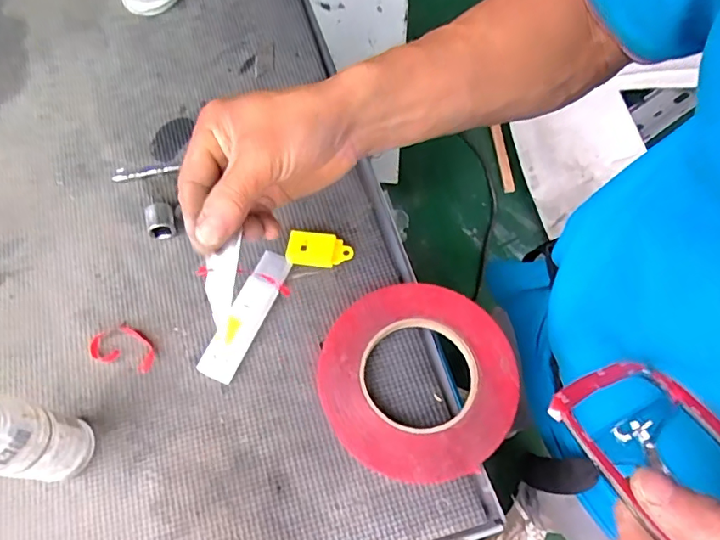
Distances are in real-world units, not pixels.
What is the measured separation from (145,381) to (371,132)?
0.784 ft

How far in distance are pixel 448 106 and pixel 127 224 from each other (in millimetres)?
278

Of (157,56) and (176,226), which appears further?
(157,56)

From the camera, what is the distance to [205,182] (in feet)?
1.06

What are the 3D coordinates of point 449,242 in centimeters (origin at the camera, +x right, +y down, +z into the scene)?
(26.5, -8.1, 156.1)

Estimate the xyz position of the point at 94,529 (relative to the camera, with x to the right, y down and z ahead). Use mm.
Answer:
(-173, 169, 343)

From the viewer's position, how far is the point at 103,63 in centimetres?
51.7

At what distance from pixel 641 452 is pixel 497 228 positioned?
128.3 cm

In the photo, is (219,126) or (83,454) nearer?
(219,126)

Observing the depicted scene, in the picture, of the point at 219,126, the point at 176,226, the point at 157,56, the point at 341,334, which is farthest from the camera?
the point at 157,56

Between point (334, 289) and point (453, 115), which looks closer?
point (453, 115)

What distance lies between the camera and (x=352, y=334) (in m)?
0.38

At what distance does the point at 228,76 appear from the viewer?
1.663 feet

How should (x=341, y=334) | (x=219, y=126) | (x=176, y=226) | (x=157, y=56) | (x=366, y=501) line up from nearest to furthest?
1. (x=219, y=126)
2. (x=366, y=501)
3. (x=341, y=334)
4. (x=176, y=226)
5. (x=157, y=56)

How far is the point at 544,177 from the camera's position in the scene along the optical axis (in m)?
1.49

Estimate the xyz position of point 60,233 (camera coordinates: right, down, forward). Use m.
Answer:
(-0.248, -0.031, 0.437)

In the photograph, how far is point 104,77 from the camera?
51.4 centimetres

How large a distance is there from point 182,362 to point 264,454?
0.09 meters

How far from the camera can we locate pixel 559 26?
0.36 meters

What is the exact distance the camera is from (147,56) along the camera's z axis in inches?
20.65

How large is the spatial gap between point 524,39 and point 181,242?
30.0 cm

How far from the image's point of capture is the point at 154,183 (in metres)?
0.46

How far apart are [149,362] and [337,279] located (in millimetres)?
152
